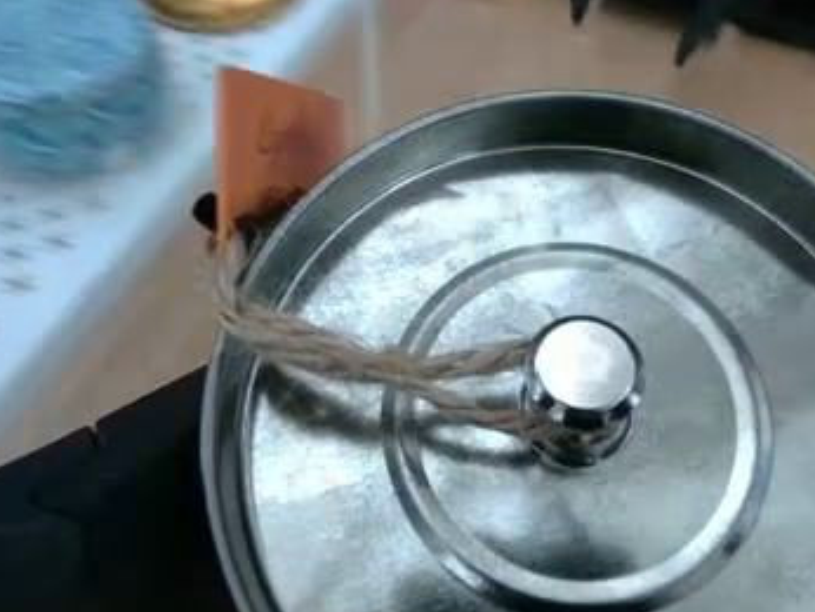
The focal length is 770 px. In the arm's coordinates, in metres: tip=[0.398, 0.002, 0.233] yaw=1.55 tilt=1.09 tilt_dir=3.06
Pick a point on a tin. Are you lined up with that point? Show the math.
Tin: at (582, 384)
Spot straight below the gripper: (553, 371)
Offset right in the image: about -0.004 m
Offset up in the image: about -0.019 m
Image right, in the arm's axes = (cos(yaw), sin(yaw)) = (cos(1.55), sin(1.55)) = (0.021, 1.000)
Image up, in the arm's axes = (-sin(yaw), cos(yaw)) = (-1.000, 0.021)
Move = offset right * image right + offset up * image up = -0.004 * (0.021, 1.000) + (-0.019) * (-1.000, 0.021) = (0.019, -0.004) m
Goal = tip + move = (0.398, 0.002) + (0.019, -0.004) = (0.417, -0.002) m
Length of the move = sqrt(0.019^2 + (-0.004)^2) = 0.019 m
Lined up (within 0.02 m)? 0.019 < 0.02, so yes
